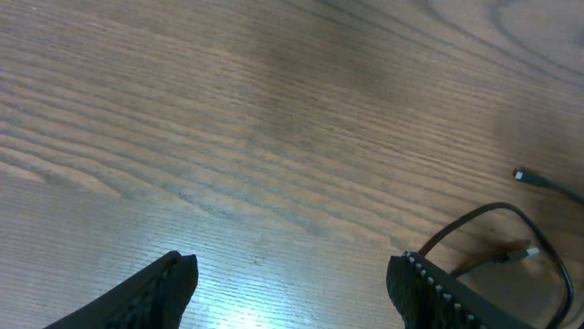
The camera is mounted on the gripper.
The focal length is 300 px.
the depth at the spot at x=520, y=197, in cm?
About 29.2 centimetres from the camera.

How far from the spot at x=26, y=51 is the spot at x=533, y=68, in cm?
approx 45.9 centimetres

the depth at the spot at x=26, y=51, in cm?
Somewhere near 23.8 centimetres.

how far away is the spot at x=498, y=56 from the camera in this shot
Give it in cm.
The depth is 28.8 centimetres.

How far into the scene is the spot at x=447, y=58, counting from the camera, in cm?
It's roughly 28.2 centimetres from the lens.

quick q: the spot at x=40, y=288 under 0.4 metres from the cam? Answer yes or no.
yes

